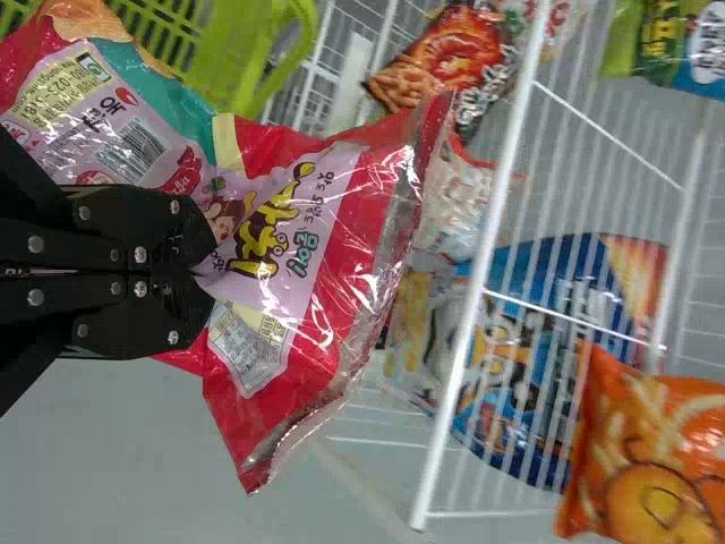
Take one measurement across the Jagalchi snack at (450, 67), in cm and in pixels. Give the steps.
True size ≈ 12.2 cm
Opposite edges: (420, 37), (488, 105)
Size in pixels = √((488 - 420)² + (105 - 37)²) = 96 px
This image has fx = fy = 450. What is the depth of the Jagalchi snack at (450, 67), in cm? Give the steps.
Distance from the camera = focal length × true size / size in pixels = 450 × 12.2 / 96 = 57.2 cm
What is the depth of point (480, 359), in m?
0.493
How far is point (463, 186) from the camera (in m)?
0.572
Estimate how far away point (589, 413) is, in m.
0.379
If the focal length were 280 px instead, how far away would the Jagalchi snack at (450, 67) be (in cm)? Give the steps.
Distance from the camera = focal length × true size / size in pixels = 280 × 12.2 / 96 = 35.6 cm
